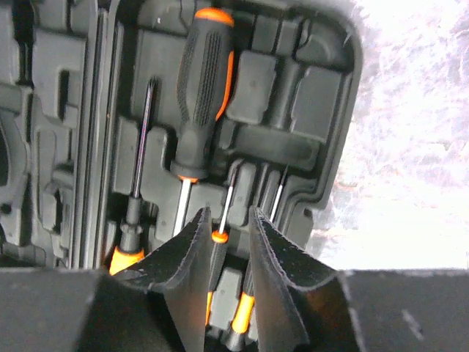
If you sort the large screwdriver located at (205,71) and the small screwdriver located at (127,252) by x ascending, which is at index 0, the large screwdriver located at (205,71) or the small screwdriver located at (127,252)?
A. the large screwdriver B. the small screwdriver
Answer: B
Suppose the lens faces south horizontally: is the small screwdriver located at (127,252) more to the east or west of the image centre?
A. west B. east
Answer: B
